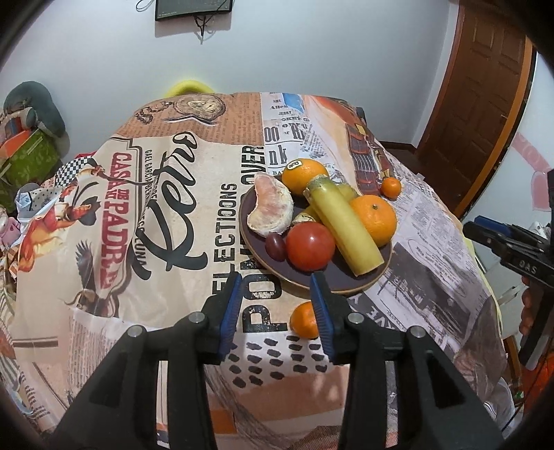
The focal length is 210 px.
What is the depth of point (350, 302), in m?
0.197
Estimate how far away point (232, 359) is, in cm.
15.2
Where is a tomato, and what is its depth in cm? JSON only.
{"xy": [310, 244], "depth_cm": 19.2}
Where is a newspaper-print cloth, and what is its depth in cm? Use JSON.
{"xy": [139, 239], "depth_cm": 20.1}
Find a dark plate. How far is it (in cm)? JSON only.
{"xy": [341, 280], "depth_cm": 20.6}
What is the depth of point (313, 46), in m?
0.960
